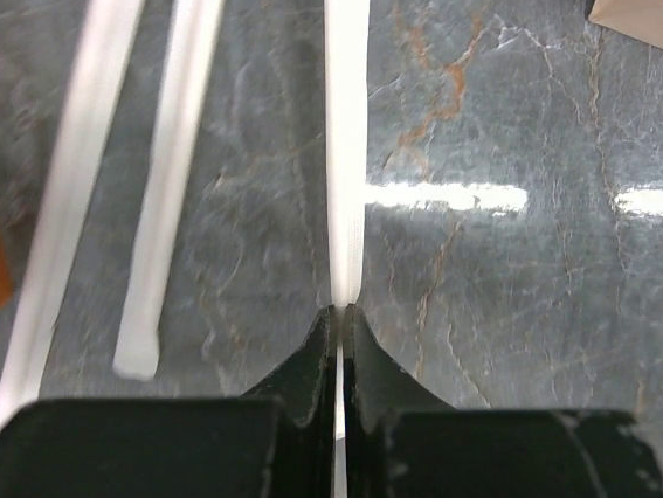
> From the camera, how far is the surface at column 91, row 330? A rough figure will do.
~16 cm.
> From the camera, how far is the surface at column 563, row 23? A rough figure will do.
~15 cm.
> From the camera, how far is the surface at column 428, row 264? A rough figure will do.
~17 cm.
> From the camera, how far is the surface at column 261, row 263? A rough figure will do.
~16 cm.
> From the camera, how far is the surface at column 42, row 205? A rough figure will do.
~14 cm.
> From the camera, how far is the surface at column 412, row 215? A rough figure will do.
~16 cm.
